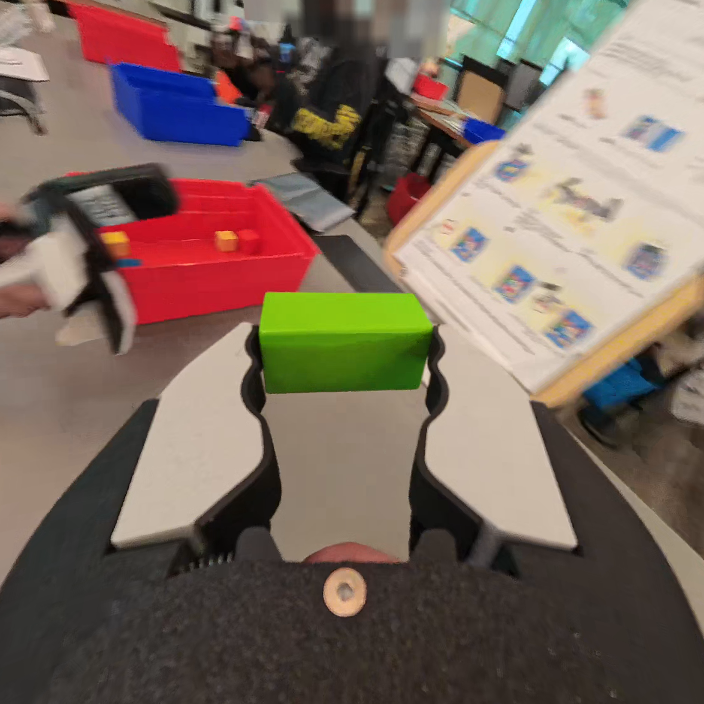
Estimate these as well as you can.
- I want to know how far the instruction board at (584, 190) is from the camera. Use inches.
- 16.9 in
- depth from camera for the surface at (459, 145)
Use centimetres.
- 249.6 cm
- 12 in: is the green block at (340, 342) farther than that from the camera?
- no
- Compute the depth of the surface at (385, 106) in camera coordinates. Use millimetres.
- 1316 mm
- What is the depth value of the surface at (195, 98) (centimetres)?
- 103.1 cm
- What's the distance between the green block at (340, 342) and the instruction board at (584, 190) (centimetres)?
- 46.4 cm
